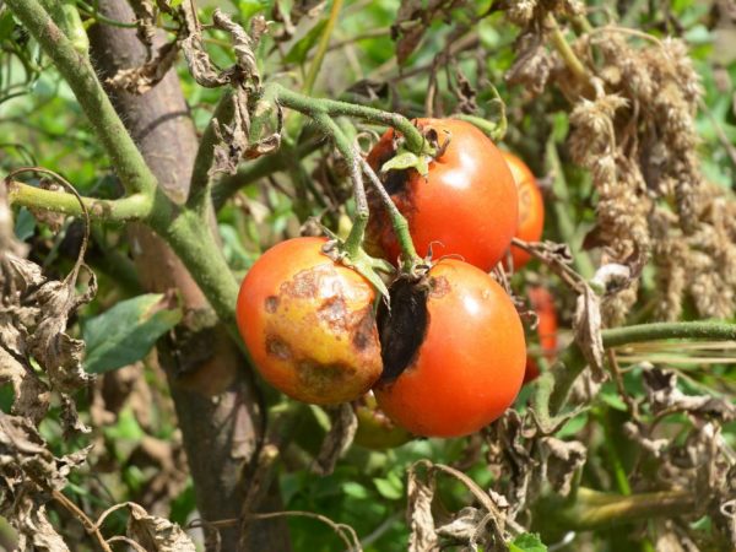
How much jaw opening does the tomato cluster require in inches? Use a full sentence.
A grasp on the tomato cluster requires a jaw opening of about 4.6 inches.
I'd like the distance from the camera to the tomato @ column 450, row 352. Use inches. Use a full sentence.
The distance from the camera to the tomato @ column 450, row 352 is 25.9 inches.
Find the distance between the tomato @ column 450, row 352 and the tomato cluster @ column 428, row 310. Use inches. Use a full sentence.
Between the tomato @ column 450, row 352 and the tomato cluster @ column 428, row 310, the distance is 0.7 inches.
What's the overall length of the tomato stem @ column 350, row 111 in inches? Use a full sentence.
The maximum extent of the tomato stem @ column 350, row 111 is roughly 2.5 inches.
